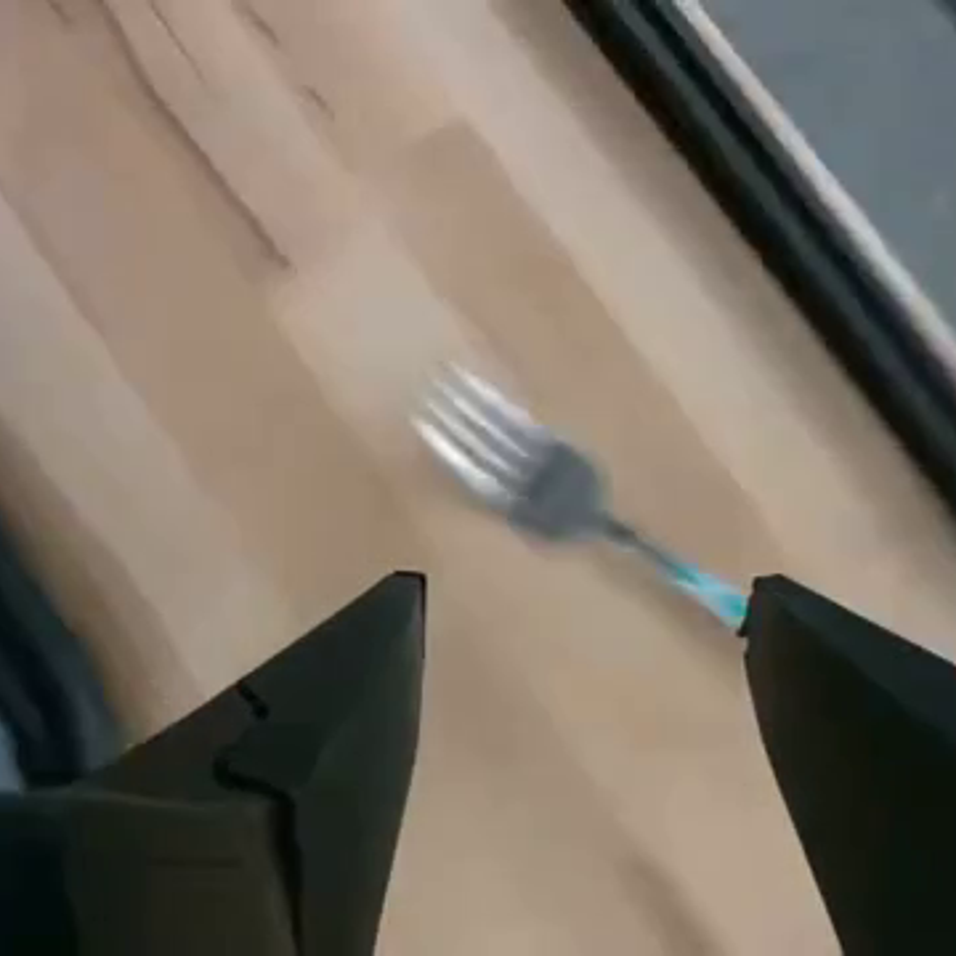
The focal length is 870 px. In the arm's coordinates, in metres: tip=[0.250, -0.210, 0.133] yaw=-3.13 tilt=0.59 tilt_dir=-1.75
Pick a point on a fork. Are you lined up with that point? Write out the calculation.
Fork: at (543, 479)
Where the gripper would land: (490, 651)
Error right in the image ≈ 0.015 m
Error up in the image ≈ 0.053 m
Image right, in the arm's axes = (cos(yaw), sin(yaw)) = (cos(-3.13), sin(-3.13)) = (-1.000, -0.012)
Image up, in the arm's axes = (-sin(yaw), cos(yaw)) = (0.012, -1.000)
Move = error right × image right + error up × image up = 0.015 × (-1.000, -0.012) + 0.053 × (0.012, -1.000) = (-0.014, -0.053) m
Goal = tip + move = (0.250, -0.210) + (-0.014, -0.053) = (0.236, -0.263) m
Length of the move = √((-0.014)² + (-0.053)²) = 0.055 m
Lined up (within 0.02 m)? 0.055 ≥ 0.02, so no
